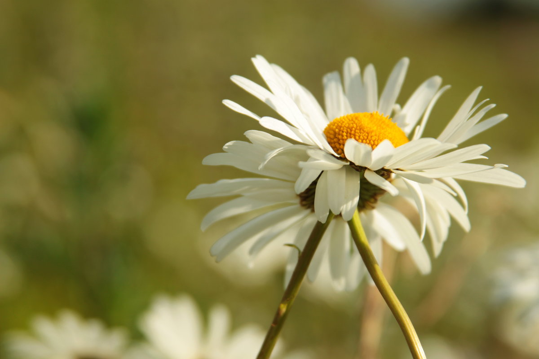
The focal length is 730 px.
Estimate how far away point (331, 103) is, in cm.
13.8
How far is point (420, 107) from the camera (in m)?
0.14
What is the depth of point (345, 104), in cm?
14.0
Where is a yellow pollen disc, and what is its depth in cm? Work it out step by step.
Pixel: (363, 131)
Edges: (324, 131), (401, 130)
Size in pixels = sqrt((401 - 324)^2 + (131 - 130)^2) = 77 px
Real size: about 1.3 cm
Distance from the camera = focal length * real size / size in pixels = 730 * 1.3 / 77 = 12.3 cm
